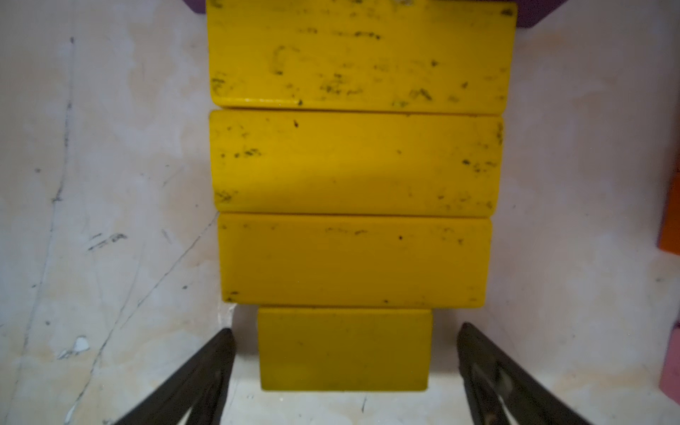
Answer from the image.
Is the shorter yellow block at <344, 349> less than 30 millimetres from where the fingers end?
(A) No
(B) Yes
(B)
